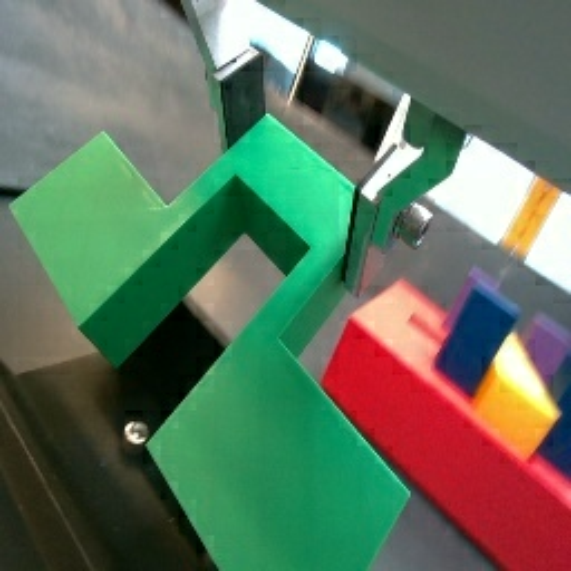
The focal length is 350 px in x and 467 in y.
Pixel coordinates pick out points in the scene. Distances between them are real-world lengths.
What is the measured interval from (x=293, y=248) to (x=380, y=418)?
0.152 m

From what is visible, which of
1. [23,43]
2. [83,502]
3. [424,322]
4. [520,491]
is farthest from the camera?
[424,322]

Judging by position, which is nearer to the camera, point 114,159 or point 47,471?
point 47,471

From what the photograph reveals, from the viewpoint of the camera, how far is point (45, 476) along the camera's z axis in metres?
0.090

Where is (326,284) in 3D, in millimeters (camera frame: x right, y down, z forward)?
(17, 0, 128)

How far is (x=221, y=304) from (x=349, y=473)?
0.214m

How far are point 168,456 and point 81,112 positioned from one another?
0.293m

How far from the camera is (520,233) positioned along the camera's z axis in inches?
19.24

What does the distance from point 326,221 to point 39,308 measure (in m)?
0.162

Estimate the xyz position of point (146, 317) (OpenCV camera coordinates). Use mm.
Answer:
(-56, 10, 145)

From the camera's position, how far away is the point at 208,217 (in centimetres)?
14.5

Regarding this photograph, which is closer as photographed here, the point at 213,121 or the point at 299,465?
the point at 299,465

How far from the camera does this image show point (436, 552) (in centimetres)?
20.5

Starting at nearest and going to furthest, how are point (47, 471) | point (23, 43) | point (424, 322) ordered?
point (47, 471), point (23, 43), point (424, 322)

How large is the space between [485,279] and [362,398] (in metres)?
0.199

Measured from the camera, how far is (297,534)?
3.65 inches

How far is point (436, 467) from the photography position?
0.233 meters

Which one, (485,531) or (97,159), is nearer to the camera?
(97,159)

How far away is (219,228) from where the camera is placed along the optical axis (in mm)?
154

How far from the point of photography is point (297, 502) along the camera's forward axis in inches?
3.76

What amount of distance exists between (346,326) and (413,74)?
0.198 metres

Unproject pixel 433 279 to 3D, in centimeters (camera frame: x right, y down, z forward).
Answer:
(22.3, -0.6, 50.0)

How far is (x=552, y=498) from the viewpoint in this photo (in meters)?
0.205
